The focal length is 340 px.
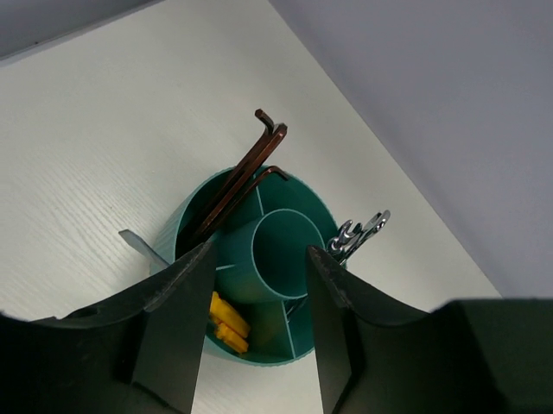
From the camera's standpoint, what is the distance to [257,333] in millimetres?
261

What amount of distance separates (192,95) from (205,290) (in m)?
0.29

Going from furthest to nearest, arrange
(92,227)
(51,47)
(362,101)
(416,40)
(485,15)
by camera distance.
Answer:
(362,101) → (416,40) → (485,15) → (51,47) → (92,227)

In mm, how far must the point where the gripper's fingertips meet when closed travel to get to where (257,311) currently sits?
125

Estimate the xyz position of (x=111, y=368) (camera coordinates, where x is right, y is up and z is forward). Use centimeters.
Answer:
(-2.7, -2.7, 5.7)

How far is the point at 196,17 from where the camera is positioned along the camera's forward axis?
15.63 inches

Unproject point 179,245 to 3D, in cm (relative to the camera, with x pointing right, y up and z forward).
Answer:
(-7.0, -2.5, 25.3)

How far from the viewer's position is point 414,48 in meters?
0.43

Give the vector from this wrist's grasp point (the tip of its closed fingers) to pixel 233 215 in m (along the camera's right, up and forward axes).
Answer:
(-0.027, 0.015, 0.130)

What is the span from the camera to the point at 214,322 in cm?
23.2

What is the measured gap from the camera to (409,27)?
0.41 metres

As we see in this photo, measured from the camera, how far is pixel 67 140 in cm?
28.4

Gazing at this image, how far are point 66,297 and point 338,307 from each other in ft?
0.81

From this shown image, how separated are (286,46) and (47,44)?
0.943ft

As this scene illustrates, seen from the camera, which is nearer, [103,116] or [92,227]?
[92,227]

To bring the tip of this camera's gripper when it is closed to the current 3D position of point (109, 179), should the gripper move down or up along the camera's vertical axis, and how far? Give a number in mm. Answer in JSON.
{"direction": "up", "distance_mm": 45}

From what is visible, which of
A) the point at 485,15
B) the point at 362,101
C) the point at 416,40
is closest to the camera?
the point at 485,15

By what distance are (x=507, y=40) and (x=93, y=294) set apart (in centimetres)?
48.6

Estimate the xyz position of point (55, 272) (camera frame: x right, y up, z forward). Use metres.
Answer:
(-0.165, -0.046, 0.254)

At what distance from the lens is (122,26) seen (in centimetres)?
34.2

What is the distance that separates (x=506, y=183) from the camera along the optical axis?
47.3 centimetres

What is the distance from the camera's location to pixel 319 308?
11.0 centimetres

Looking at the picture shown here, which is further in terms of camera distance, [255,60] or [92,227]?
[255,60]

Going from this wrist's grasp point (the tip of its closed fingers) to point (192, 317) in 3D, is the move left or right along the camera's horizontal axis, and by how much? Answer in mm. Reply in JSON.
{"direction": "left", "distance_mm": 21}

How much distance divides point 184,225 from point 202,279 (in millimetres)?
136

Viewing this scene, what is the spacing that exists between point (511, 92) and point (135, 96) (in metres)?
0.43

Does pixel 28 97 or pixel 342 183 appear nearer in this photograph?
pixel 28 97
